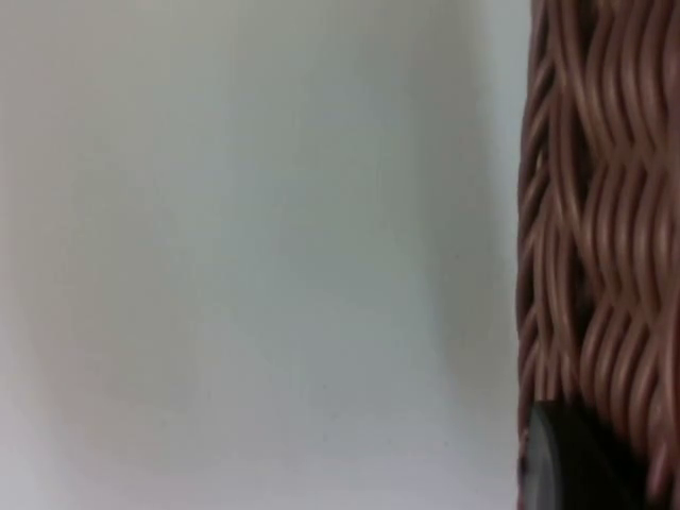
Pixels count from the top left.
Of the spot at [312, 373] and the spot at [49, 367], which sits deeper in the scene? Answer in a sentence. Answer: The spot at [312, 373] is deeper.
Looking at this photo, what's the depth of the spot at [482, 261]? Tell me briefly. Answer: 0.326 meters from the camera.
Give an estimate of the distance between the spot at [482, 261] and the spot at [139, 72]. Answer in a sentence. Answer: It comes to 0.181 meters.
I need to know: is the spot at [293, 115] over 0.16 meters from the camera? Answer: Yes
